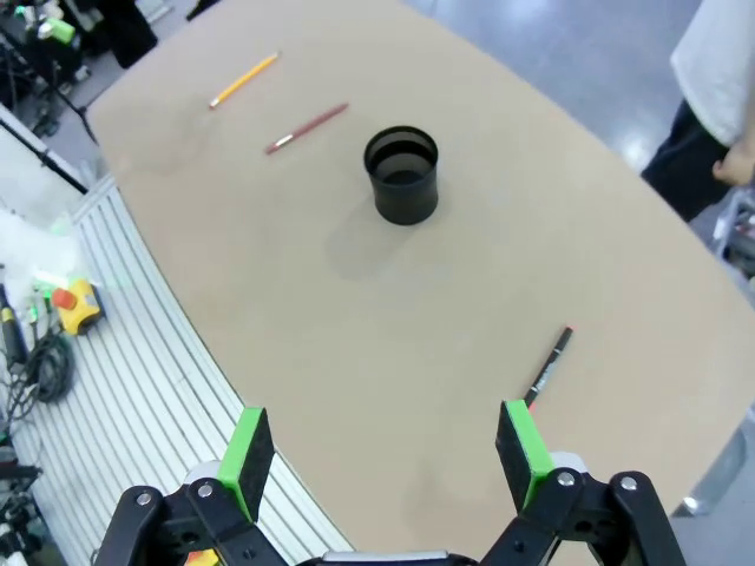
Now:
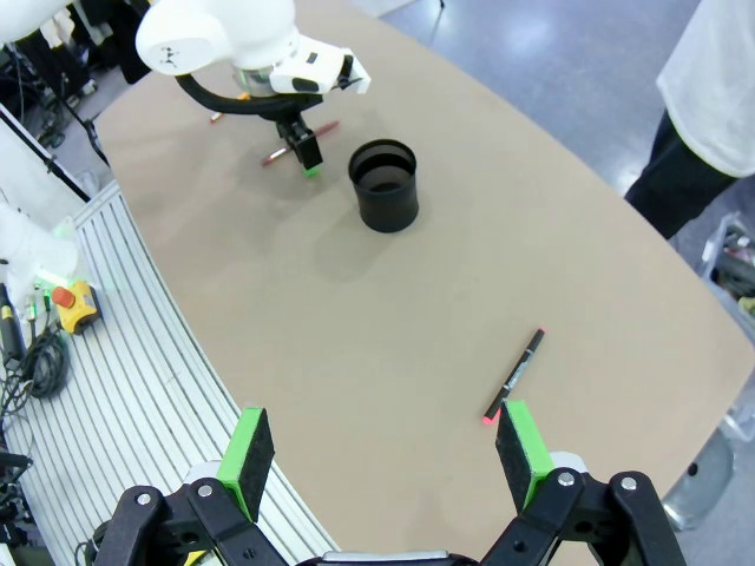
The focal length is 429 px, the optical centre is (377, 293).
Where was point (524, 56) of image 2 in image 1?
[529, 26]
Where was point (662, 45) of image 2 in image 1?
[668, 17]
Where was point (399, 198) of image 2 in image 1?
[418, 190]
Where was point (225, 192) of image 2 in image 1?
[229, 184]
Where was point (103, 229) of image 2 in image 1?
[101, 223]
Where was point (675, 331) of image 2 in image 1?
[701, 326]
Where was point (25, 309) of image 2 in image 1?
[26, 311]
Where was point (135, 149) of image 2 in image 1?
[130, 139]
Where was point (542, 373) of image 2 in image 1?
[569, 372]
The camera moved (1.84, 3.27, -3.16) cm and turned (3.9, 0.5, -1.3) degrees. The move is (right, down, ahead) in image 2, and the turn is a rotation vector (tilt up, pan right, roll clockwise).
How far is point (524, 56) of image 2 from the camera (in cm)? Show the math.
In image 1: (529, 26)
Lens distortion: too large to triangulate
Estimated depth ≈ 194.2 cm
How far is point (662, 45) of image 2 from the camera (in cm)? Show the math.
In image 1: (668, 17)
Lens distortion: too large to triangulate
Estimated depth ≈ 193.0 cm
